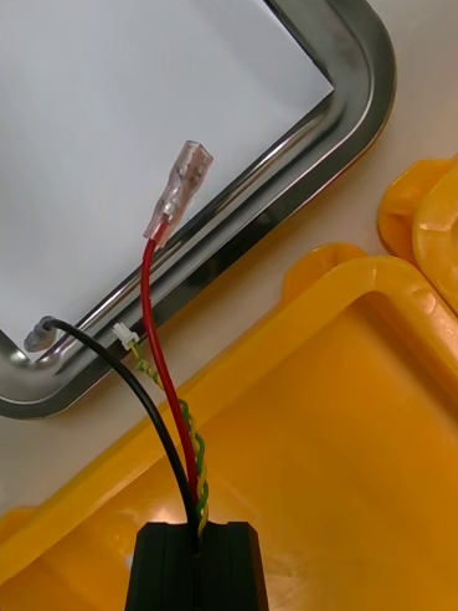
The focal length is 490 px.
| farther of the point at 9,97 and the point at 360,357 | the point at 360,357 |
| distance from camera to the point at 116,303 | 259 millimetres |
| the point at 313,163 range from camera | 217 millimetres |
